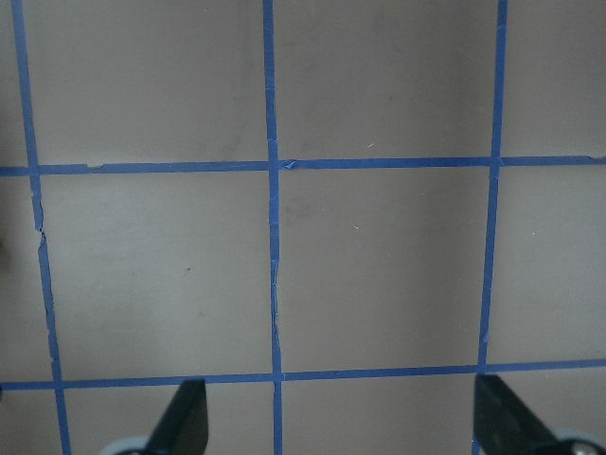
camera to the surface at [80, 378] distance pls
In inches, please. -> 19.2 in
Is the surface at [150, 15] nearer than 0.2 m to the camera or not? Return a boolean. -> false
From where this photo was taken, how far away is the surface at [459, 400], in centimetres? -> 51.7 cm
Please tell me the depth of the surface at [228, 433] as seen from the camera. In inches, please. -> 20.0 in
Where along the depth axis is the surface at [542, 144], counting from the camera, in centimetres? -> 46.8 cm
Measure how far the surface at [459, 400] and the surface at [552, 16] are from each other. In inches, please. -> 16.9 in
